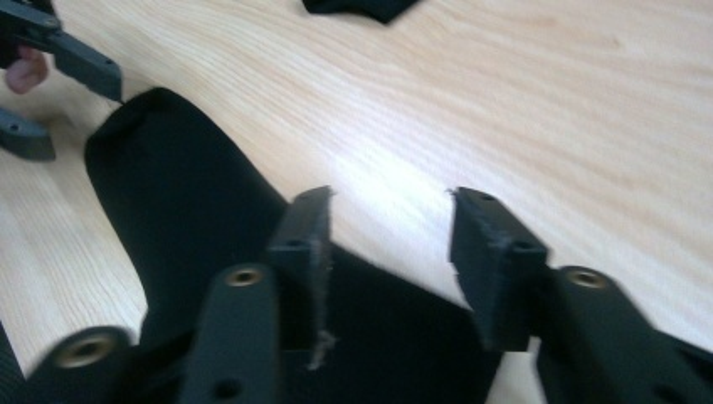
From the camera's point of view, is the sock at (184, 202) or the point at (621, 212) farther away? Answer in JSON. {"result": "sock at (184, 202)"}
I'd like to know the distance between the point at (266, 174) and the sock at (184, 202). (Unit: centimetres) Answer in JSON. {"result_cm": 4.8}
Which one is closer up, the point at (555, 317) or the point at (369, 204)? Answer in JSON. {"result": "point at (555, 317)"}
